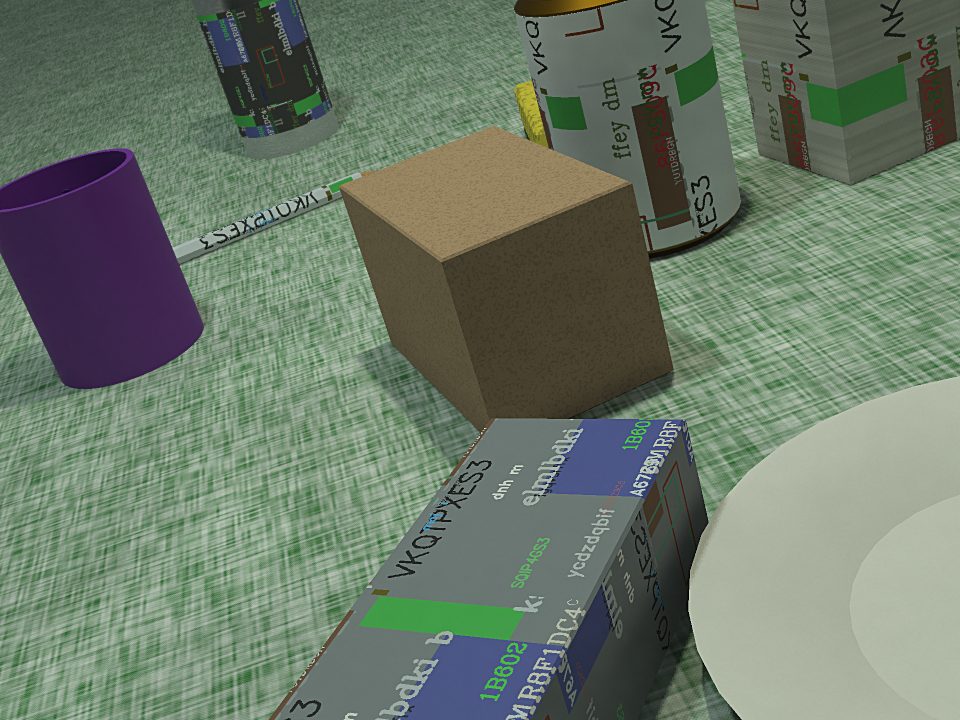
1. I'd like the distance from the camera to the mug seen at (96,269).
517 millimeters
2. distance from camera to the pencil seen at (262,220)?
672 millimeters
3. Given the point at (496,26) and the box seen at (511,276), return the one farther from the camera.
the point at (496,26)
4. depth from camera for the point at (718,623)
279 millimeters
